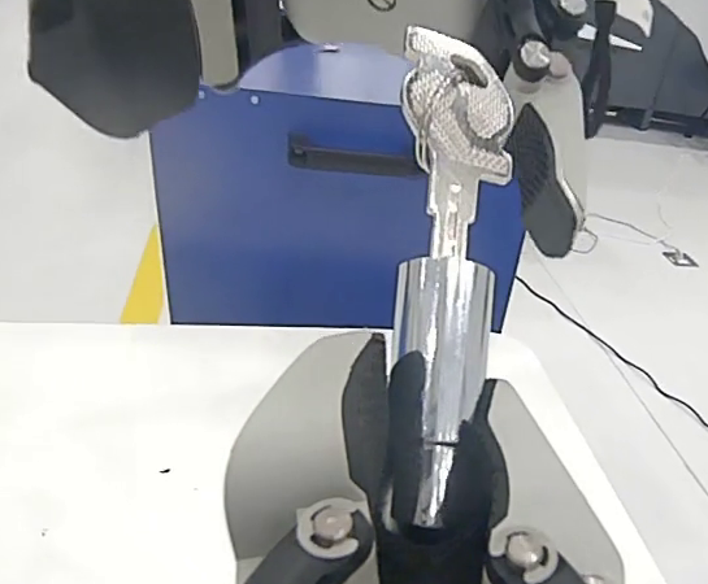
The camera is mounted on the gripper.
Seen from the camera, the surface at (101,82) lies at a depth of 0.163 metres.
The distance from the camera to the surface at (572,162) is 0.164 metres.
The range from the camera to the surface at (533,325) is 1.982 metres.
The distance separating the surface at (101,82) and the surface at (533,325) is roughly 1.934 metres.
